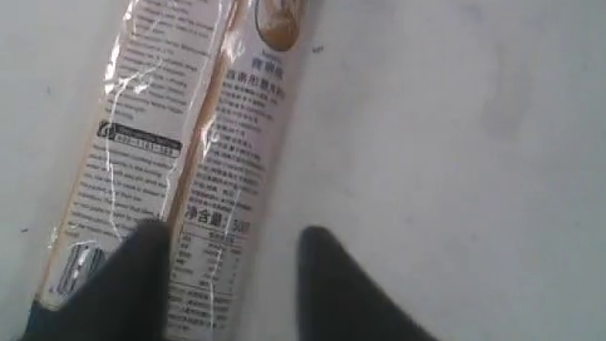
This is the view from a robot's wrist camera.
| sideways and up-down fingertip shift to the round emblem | 25mm right; 10mm up |
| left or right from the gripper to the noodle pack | left |
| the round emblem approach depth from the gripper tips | 214mm |
